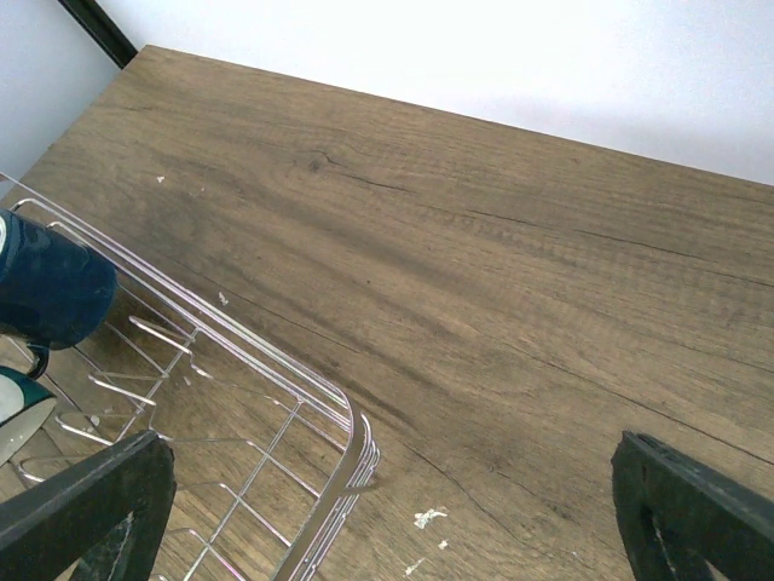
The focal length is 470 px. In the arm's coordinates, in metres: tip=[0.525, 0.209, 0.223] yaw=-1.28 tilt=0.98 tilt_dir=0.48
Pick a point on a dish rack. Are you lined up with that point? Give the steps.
Dish rack: pixel (275, 448)
Going straight down, the gripper lands at: (485, 523)
Error right in the image ≈ -0.137 m
Error up in the image ≈ 0.046 m
Image right, in the arm's axes = (cos(yaw), sin(yaw)) = (cos(-1.28), sin(-1.28)) = (0.287, -0.958)
Image up, in the arm's axes = (-sin(yaw), cos(yaw)) = (0.958, 0.287)
Move = error right × image right + error up × image up = -0.137 × (0.287, -0.958) + 0.046 × (0.958, 0.287) = (0.005, 0.144) m
New position = tip + move = (0.525, 0.209) + (0.005, 0.144) = (0.530, 0.353) m
Length of the move = √(0.005² + 0.144²) = 0.144 m
Lined up (within 0.02 m)? 0.144 ≥ 0.02, so no
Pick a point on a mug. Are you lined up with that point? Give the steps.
Mug: pixel (57, 283)
Going straight down, the gripper lands at: (485, 523)
Error right in the image ≈ -0.298 m
Error up in the image ≈ 0.159 m
Image right, in the arm's axes = (cos(yaw), sin(yaw)) = (cos(-1.28), sin(-1.28)) = (0.287, -0.958)
Image up, in the arm's axes = (-sin(yaw), cos(yaw)) = (0.958, 0.287)
Move = error right × image right + error up × image up = -0.298 × (0.287, -0.958) + 0.159 × (0.958, 0.287) = (0.067, 0.331) m
New position = tip + move = (0.525, 0.209) + (0.067, 0.331) = (0.592, 0.540) m
Length of the move = √(0.067² + 0.331²) = 0.338 m
Lined up (within 0.02 m)? 0.338 ≥ 0.02, so no
